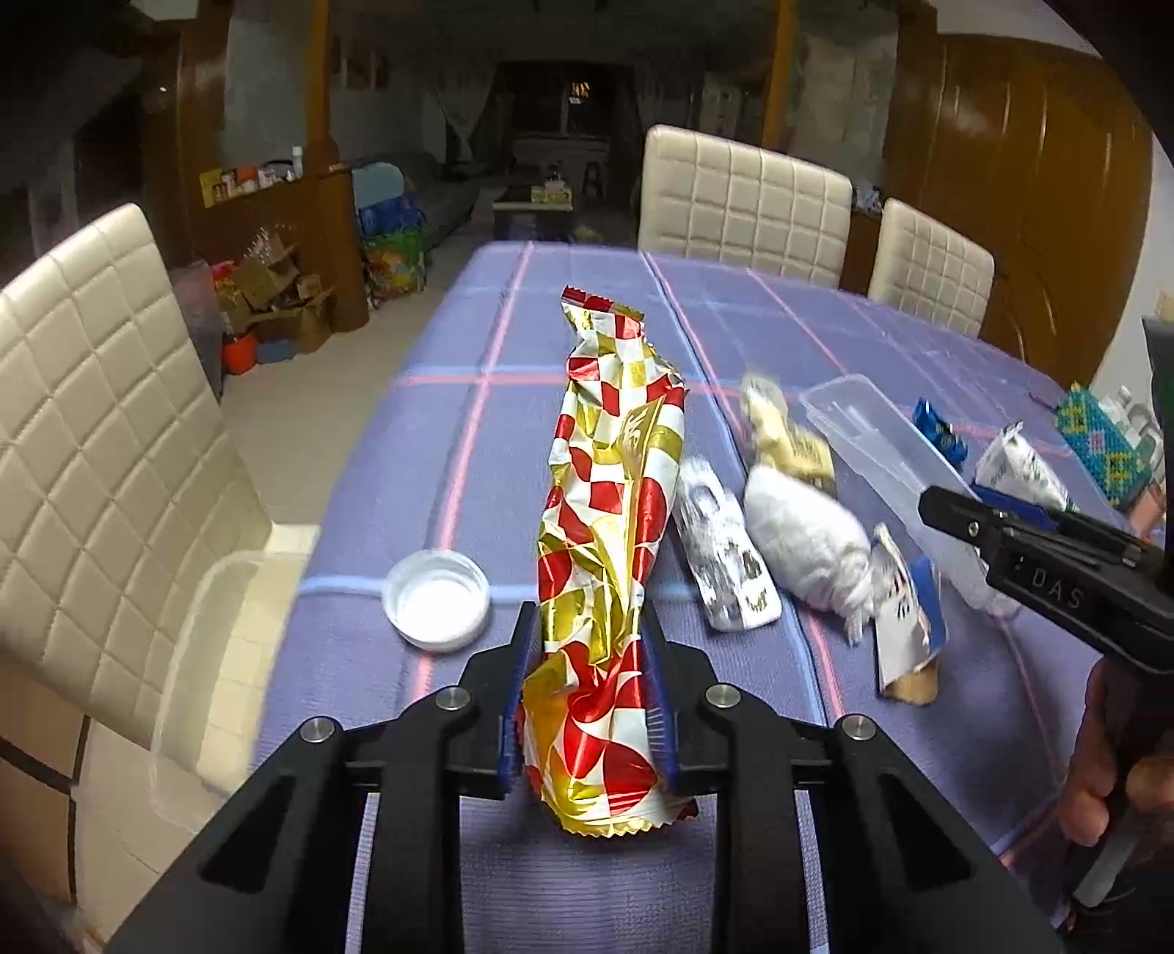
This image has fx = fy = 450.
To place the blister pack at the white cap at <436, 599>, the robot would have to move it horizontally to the left in the image.
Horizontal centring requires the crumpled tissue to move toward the left.
